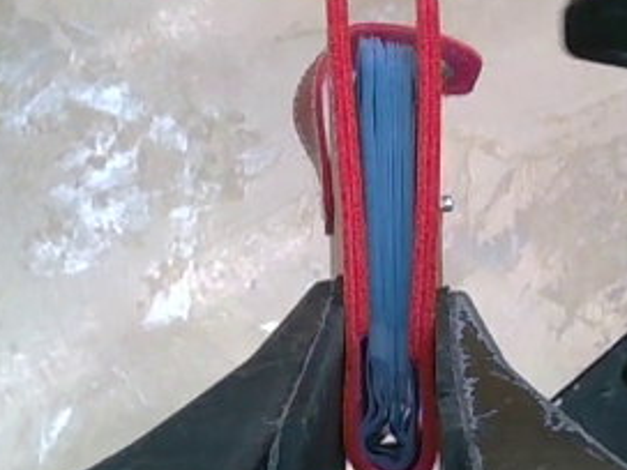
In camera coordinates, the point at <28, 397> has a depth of 383 millimetres.
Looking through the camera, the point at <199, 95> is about 447 millimetres away.
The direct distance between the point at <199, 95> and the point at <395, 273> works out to 332 millimetres.
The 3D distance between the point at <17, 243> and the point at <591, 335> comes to 295 millimetres.
